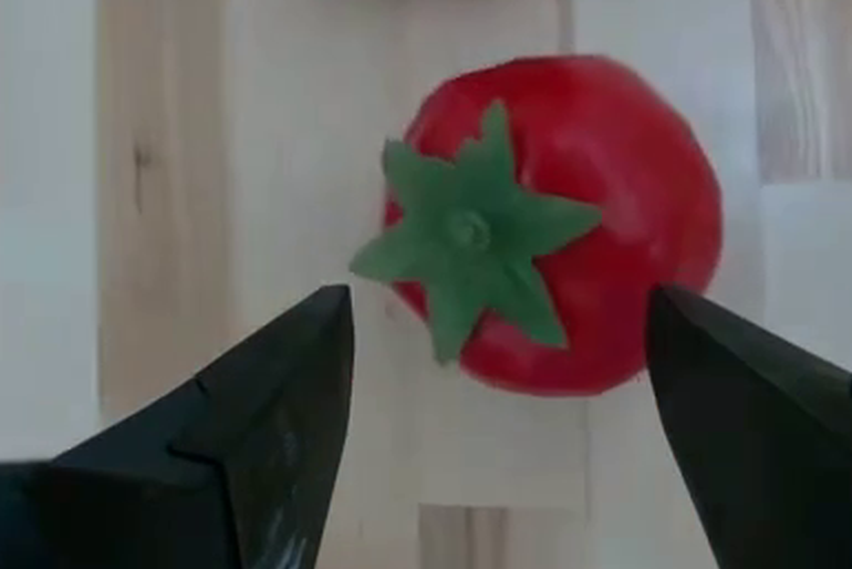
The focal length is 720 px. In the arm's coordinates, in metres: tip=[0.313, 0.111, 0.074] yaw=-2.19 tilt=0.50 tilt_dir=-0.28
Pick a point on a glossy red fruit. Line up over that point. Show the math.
Glossy red fruit: pixel (609, 158)
Going straight down, the gripper lands at: (513, 315)
Gap right in the picture ~ 0.017 m
Gap up in the picture ~ 0.027 m
Picture right, in the arm's axes = (cos(yaw), sin(yaw)) = (cos(-2.19), sin(-2.19)) = (-0.580, -0.814)
Picture up, in the arm's axes = (-sin(yaw), cos(yaw)) = (0.814, -0.580)
Move = gap right * picture right + gap up * picture up = 0.017 * (-0.580, -0.814) + 0.027 * (0.814, -0.580) = (0.012, -0.029) m
Target = tip + move = (0.313, 0.111) + (0.012, -0.029) = (0.325, 0.082) m
Length of the move = sqrt(0.012**2 + (-0.029)**2) = 0.031 m
Lined up already (within 0.02 m)? 0.031 >= 0.02, so no
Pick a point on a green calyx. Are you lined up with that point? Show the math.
Green calyx: pixel (472, 235)
Going straight down, the gripper lands at: (513, 315)
Gap right in the picture ~ -0.007 m
Gap up in the picture ~ 0.013 m
Picture right, in the arm's axes = (cos(yaw), sin(yaw)) = (cos(-2.19), sin(-2.19)) = (-0.580, -0.814)
Picture up, in the arm's axes = (-sin(yaw), cos(yaw)) = (0.814, -0.580)
Move = gap right * picture right + gap up * picture up = -0.007 * (-0.580, -0.814) + 0.013 * (0.814, -0.580) = (0.015, -0.002) m
Target = tip + move = (0.313, 0.111) + (0.015, -0.002) = (0.328, 0.109) m
Length of the move = sqrt(0.015**2 + (-0.002)**2) = 0.015 m
Lined up (within 0.02 m)? 0.015 < 0.02, so yes
